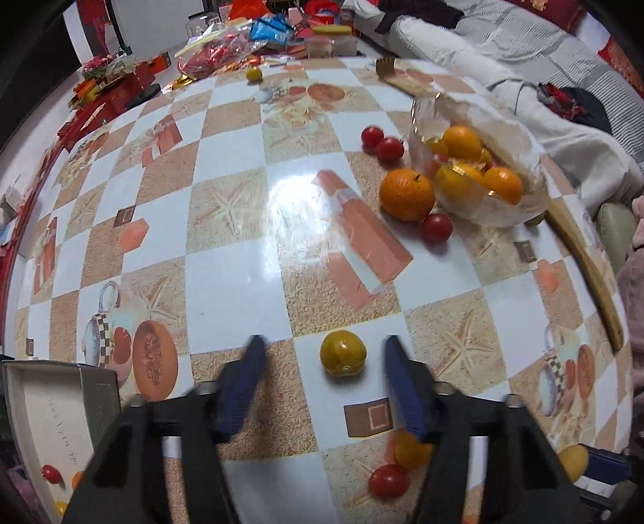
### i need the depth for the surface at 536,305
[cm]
13.9

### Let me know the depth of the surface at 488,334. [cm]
13.3

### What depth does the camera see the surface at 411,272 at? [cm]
14.8

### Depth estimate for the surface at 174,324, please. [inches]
5.3

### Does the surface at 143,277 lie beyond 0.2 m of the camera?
no

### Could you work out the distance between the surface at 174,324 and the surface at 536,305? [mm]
258

